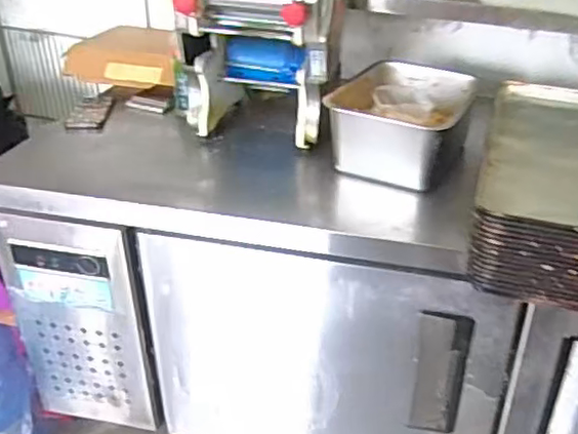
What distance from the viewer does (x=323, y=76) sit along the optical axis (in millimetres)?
1261

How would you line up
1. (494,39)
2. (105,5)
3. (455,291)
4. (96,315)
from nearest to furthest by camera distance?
1. (455,291)
2. (96,315)
3. (494,39)
4. (105,5)

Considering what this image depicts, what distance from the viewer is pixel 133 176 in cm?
154.0

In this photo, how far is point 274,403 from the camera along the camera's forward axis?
1530 millimetres

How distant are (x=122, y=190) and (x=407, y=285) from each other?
2.448ft

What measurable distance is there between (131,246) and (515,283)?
73.9 centimetres

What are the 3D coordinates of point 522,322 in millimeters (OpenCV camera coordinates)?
(433, 197, 1114)

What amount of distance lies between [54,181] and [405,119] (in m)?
0.81

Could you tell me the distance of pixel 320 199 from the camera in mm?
1412

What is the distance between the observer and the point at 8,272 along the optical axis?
1.41 m

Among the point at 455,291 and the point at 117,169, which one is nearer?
the point at 455,291

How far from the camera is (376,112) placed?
3.763 ft

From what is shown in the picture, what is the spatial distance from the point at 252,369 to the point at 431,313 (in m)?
0.54

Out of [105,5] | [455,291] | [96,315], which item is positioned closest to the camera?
[455,291]

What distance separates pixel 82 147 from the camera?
1493 millimetres

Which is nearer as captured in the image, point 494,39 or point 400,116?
point 400,116

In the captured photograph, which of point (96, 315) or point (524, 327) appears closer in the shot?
point (524, 327)

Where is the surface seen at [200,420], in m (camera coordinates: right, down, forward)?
(-0.206, 0.486, 1.545)

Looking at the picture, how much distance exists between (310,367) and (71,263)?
22.39 inches

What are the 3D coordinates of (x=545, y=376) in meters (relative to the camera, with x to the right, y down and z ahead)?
(0.499, 0.310, 1.160)

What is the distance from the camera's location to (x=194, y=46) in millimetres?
1319

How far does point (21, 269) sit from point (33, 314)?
13.5 centimetres

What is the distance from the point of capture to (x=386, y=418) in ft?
4.40
